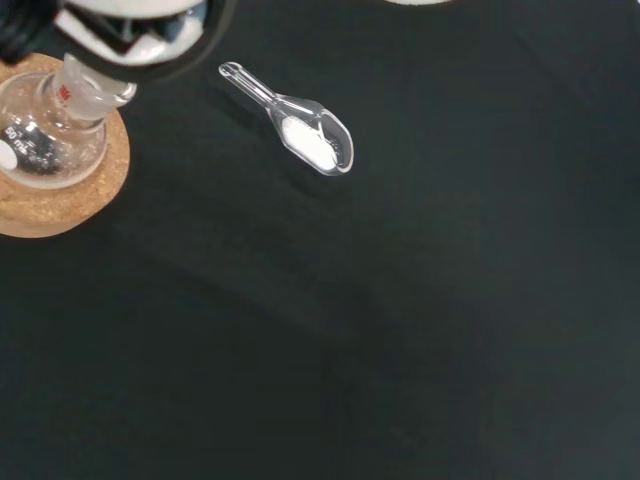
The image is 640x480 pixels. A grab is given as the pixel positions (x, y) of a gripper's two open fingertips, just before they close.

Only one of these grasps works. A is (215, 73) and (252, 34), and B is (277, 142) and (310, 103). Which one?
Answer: B

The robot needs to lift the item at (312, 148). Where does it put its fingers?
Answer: [[264, 139], [281, 79]]

